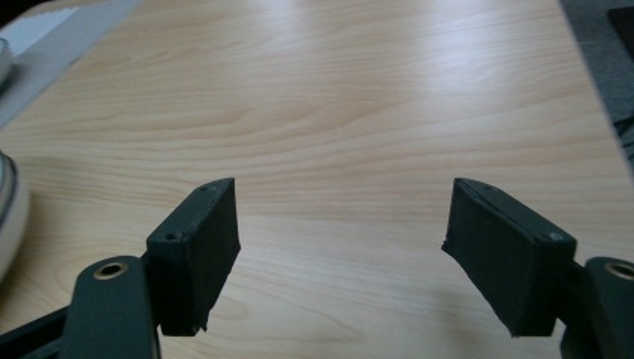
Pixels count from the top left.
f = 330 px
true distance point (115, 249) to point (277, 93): 14.2 centimetres
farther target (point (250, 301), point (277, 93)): point (277, 93)
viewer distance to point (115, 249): 18.2 centimetres
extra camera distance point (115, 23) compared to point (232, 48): 13.6 centimetres
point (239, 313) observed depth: 14.0 centimetres
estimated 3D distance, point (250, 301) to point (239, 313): 0.6 centimetres
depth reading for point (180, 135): 23.3 centimetres
